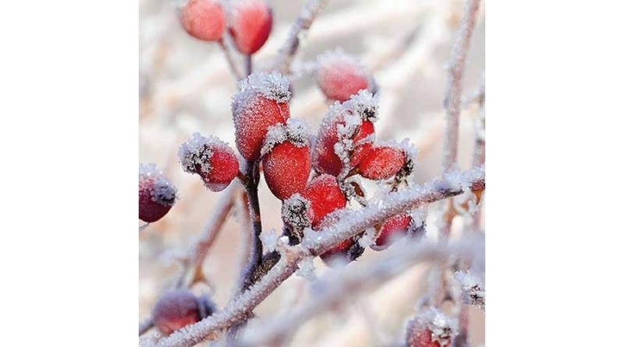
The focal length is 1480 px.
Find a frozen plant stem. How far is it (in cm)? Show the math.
Location: (255, 223)
Edge pixels: (247, 287), (253, 161)
Apparent span = sqrt((253 - 247)**2 + (287 - 161)**2) = 126 px
True span ~ 2.6 cm
Distance = focal length * true span / apparent span = 1480 * 2.6 / 126 = 30.5 cm
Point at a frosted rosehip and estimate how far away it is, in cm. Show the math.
Location: (259, 110)
Edge pixels: (242, 156), (272, 73)
Apparent span = sqrt((272 - 242)**2 + (156 - 73)**2) = 88 px
True span ~ 1.8 cm
Distance = focal length * true span / apparent span = 1480 * 1.8 / 88 = 30.3 cm
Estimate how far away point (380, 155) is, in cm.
30.1
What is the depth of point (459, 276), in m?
0.31
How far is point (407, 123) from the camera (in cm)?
31.0
